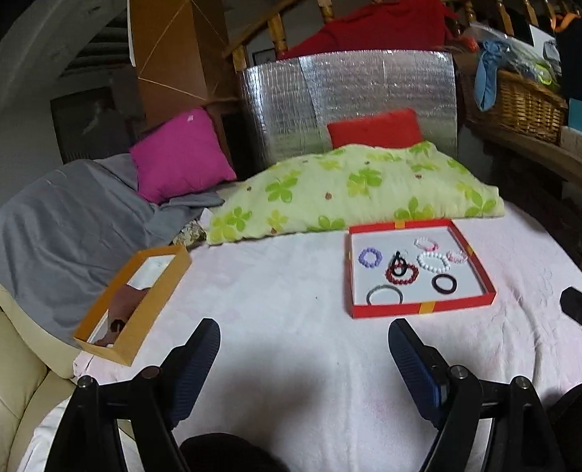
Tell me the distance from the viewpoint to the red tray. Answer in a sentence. That's 0.352 m.
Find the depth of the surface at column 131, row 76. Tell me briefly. Roughly 3.315 m from the viewpoint.
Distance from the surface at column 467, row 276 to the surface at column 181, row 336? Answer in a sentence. The distance is about 0.580 m.
